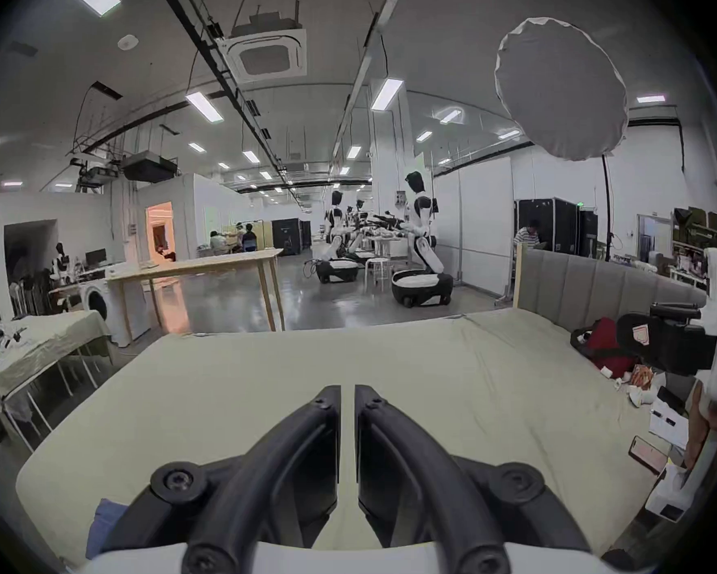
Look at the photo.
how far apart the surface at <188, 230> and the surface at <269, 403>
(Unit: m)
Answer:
7.11
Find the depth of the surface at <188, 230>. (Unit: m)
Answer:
5.46
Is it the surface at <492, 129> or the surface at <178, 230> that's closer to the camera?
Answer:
surface at <178, 230>
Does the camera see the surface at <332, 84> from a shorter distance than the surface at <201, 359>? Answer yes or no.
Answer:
No.
